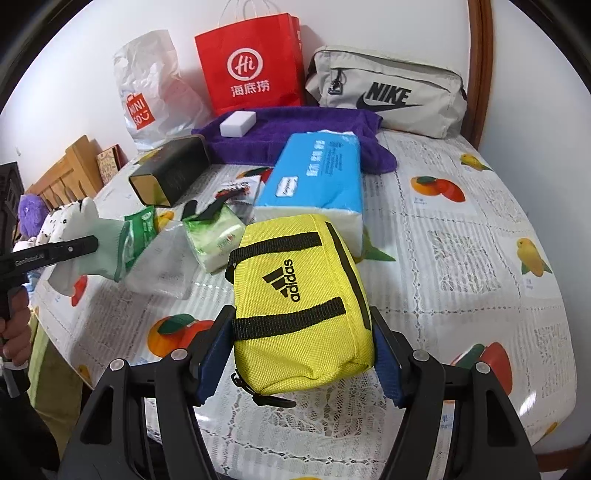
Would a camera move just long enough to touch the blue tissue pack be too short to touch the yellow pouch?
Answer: no
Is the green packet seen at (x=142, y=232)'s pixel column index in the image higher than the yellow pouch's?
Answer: no
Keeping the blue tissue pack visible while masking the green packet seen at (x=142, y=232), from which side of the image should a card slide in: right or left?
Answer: left
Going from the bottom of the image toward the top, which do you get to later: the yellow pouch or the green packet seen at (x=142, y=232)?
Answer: the green packet
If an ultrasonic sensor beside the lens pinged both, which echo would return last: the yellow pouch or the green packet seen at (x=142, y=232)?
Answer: the green packet
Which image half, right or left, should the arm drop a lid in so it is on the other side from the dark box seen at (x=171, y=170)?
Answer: right
